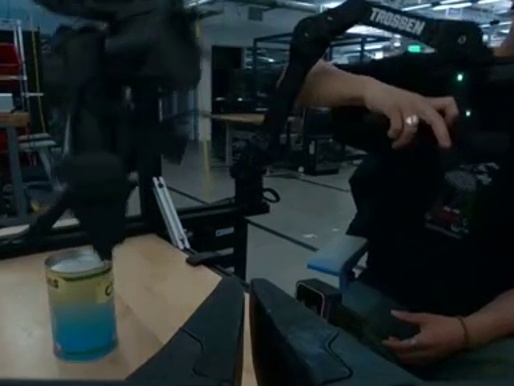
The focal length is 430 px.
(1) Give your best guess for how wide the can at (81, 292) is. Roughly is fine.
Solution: 62 millimeters
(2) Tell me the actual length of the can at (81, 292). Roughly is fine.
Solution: 111 millimeters
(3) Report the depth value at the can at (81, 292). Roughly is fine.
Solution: 405 millimeters
